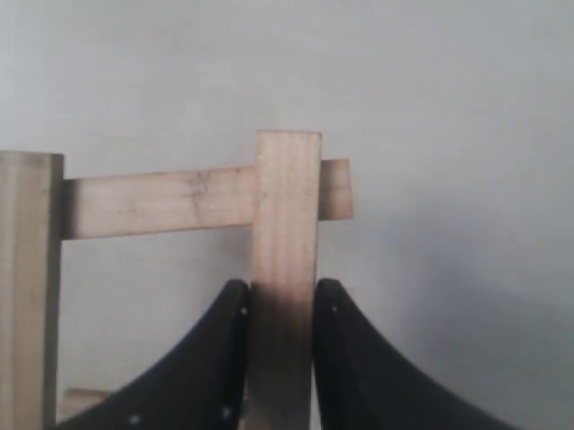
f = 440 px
I want the one farther from the camera, the cross stick @ x=160, y=202 or the surface at x=217, y=339.
(A) the surface at x=217, y=339 (B) the cross stick @ x=160, y=202
(B)
So how far away from us is the held stick @ x=287, y=233 in this picture?
(A) 0.107 m (B) 0.050 m
(A)
the surface at x=384, y=397 or the surface at x=151, y=91 nearer to camera
(A) the surface at x=384, y=397 (B) the surface at x=151, y=91
(A)
Please tell me the depth of the surface at x=192, y=76 as seen from the camera.
(A) 0.223 m (B) 0.068 m (C) 0.123 m
(A)
The cross stick @ x=160, y=202 to the surface at x=217, y=339, how far?
(A) 0.116 m (B) 0.043 m (C) 0.026 m (D) 0.071 m
(B)
the depth at the surface at x=173, y=404?
(A) 0.041 m (B) 0.063 m
(B)
What is the depth value of the surface at x=217, y=81?
(A) 0.224 m (B) 2.008 m (C) 0.966 m (D) 0.465 m
(A)
Estimate how far from the lens the surface at x=44, y=116 is.
(A) 0.222 m (B) 0.467 m
(A)
